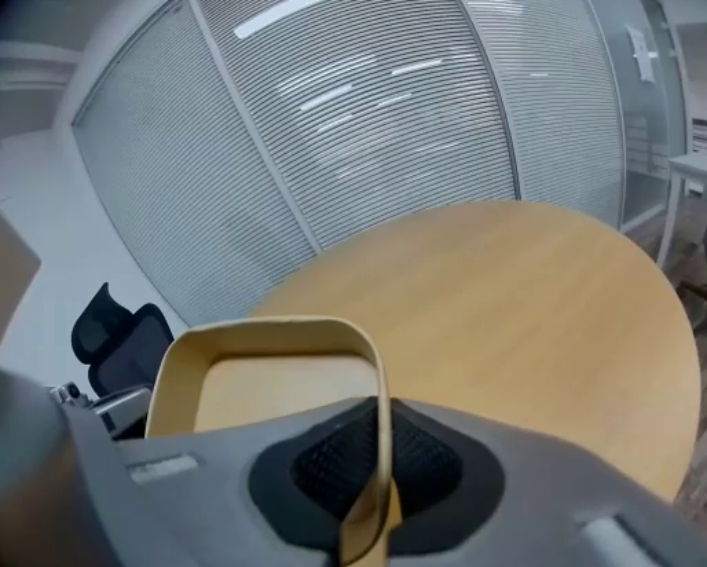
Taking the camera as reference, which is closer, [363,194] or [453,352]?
[453,352]

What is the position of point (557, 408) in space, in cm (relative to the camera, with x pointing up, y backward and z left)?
(-11.9, -12.5, -19.5)

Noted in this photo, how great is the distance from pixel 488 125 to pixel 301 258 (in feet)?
3.920

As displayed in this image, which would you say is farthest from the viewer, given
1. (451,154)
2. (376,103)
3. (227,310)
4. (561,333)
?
(227,310)

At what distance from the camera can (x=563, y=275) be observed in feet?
0.788

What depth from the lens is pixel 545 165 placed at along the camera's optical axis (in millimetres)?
834

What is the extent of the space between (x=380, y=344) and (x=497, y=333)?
0.174 m

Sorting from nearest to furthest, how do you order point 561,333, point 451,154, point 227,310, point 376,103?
point 561,333
point 376,103
point 451,154
point 227,310

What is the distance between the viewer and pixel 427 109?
77.7cm

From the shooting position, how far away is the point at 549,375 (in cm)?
15.4

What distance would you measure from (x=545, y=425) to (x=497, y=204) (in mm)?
681

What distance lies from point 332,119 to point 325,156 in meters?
0.171

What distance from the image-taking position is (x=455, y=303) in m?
0.314

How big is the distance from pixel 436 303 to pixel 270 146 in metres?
0.990

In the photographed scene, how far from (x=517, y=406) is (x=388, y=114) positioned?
1.100 m

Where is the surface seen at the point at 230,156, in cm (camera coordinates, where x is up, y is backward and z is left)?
(60.3, -84.9, 59.0)

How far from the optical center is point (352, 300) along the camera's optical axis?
47.1cm

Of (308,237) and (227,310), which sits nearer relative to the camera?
(308,237)

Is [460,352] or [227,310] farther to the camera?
[227,310]

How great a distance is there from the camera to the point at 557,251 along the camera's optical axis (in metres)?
0.286

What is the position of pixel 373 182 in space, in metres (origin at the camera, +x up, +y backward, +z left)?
(0.484, -0.943, -0.088)

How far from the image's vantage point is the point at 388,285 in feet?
1.491

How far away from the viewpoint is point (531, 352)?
0.185 meters
